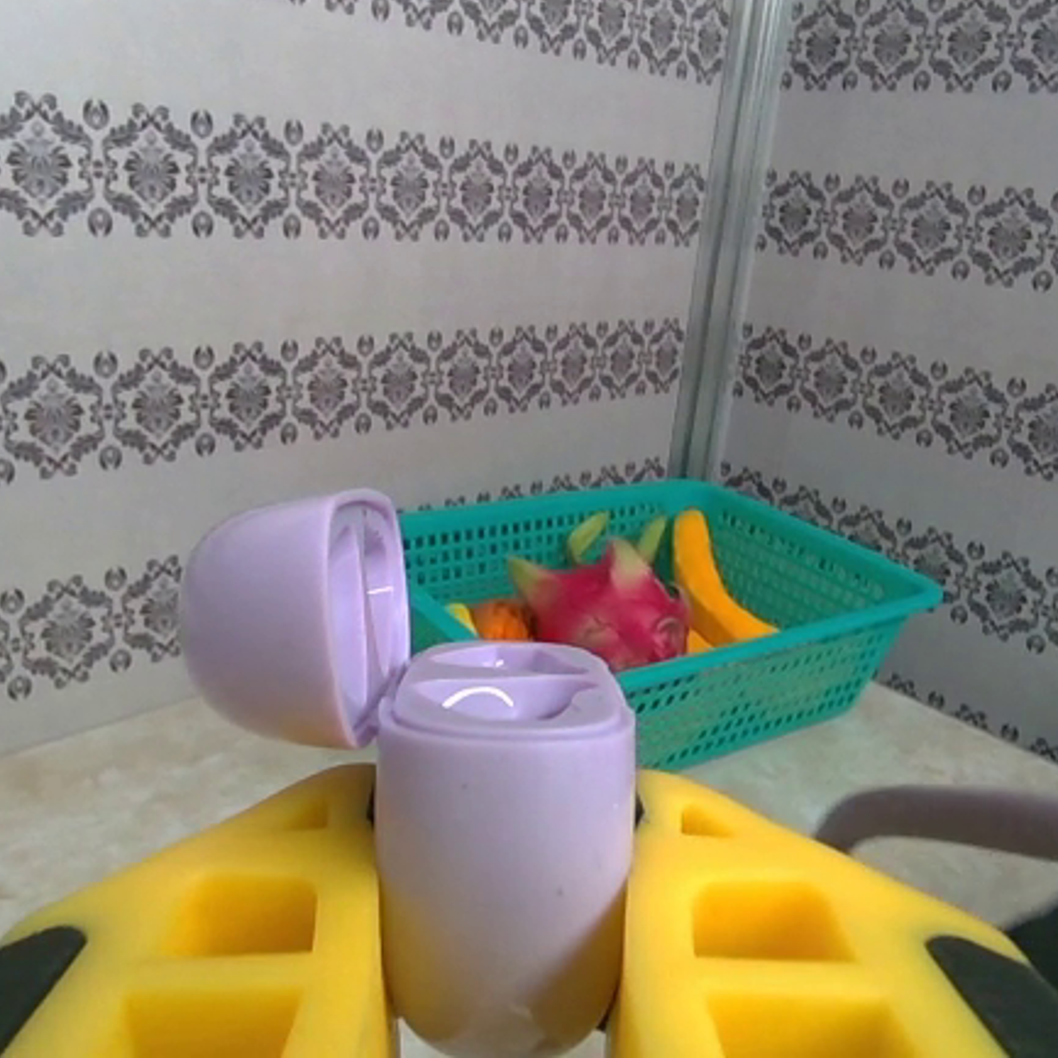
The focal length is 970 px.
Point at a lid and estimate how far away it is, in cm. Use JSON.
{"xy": [294, 587], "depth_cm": 7.6}
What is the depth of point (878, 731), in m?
0.674
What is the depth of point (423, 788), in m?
0.069
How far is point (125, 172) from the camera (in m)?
0.524
